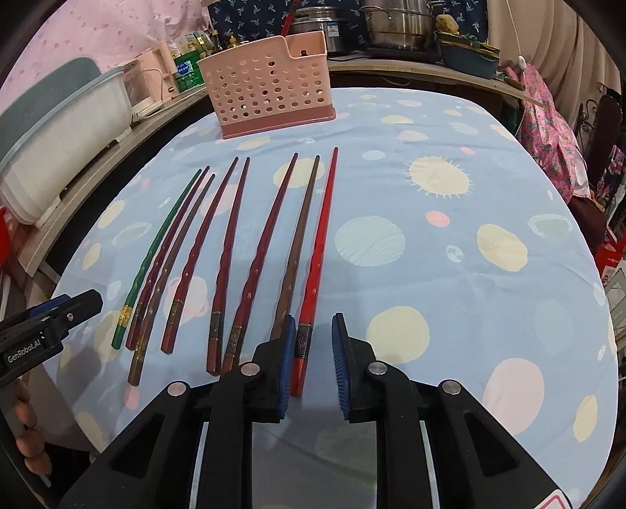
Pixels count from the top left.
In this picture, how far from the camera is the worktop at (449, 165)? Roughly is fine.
Roughly 21 cm from the viewpoint.
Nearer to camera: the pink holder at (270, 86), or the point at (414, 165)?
The point at (414, 165), it seems.
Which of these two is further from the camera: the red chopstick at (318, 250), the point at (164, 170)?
The farther one is the point at (164, 170).
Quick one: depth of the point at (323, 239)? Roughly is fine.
Around 17 cm.
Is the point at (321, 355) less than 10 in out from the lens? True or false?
true
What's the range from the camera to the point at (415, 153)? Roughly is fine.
Somewhere near 22 cm.
